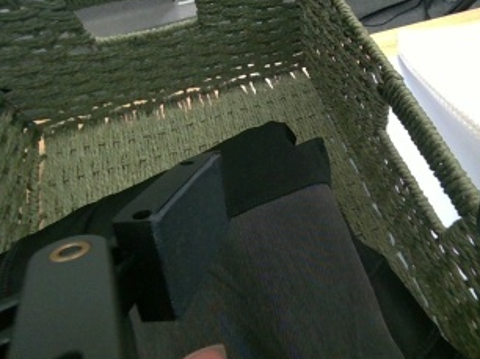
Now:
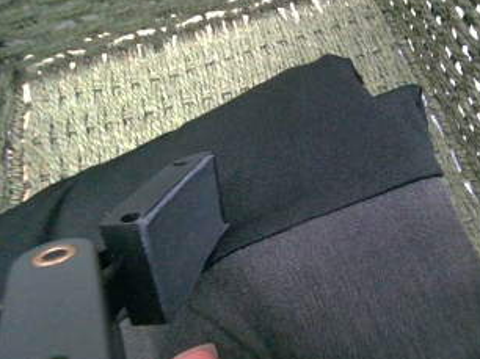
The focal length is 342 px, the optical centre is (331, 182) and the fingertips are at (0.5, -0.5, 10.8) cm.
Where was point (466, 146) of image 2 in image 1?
[371, 178]
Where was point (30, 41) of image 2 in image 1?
[51, 109]
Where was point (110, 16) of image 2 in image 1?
[115, 91]
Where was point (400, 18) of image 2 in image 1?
[326, 93]
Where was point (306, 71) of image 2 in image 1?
[257, 131]
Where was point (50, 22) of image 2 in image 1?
[70, 96]
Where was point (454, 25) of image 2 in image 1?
[352, 102]
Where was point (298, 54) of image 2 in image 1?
[255, 117]
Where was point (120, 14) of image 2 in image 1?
[123, 90]
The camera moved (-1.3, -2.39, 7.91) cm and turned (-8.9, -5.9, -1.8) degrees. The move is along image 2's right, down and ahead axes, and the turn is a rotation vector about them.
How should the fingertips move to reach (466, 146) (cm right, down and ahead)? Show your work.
In image 1: (371, 178)
Lens distortion: small
Corrected for the turn = (371, 178) rotated by (8.9, 5.9, 1.8) degrees = (409, 126)
Disparity in x = 409 - 466 = -57 px
Pixels from centre = 409 - 331 = 78 px
Depth = (focal length * move right - pixels from centre * move ahead) / disparity = (342 * (-1.3) - 78 * 7.91) / (-57) = (-444.6 - 616.98) / (-57) = -1061.58 / (-57) = 18.6 cm
Right of the camera = (x - centre x) * depth / focal length = (466 - 331) * 18.6 / 342 = 7.3 cm
Down from the camera = (y - centre y) * depth / focal length = (146 - 182) * 18.6 / 342 = -2.0 cm
From the fingertips = (right, down, depth) - fingertips = (7.3, -2.0, 18.6) - (0.5, -0.5, 10.8) = (6.8, -1.5, 7.8) cm
Would closing now pinch that exact spot? no
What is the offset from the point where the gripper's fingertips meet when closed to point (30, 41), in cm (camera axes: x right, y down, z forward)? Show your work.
In image 1: (51, 109)
Lens distortion: small
Corrected for the turn = (51, 109) rotated by (8.9, 5.9, 1.8) degrees = (97, 51)
Disparity in x = 97 - 30 = 67 px
Pixels from centre = 97 - 331 = -234 px
Depth = (focal length * move right - pixels from centre * move ahead) / disparity = (342 * (-1.3) - (-234) * 7.91) / 67 = (-444.6 - (-1850.94)) / 67 = 1406.34 / 67 = 21.0 cm
Right of the camera ~ -18.7 cm
Down from the camera ~ -8.7 cm
From the fingertips = (right, down, depth) - fingertips = (-18.7, -8.7, 21.0) - (0.5, -0.5, 10.8) = (-19.2, -8.2, 10.2) cm
Would closing now pinch that exact spot? no
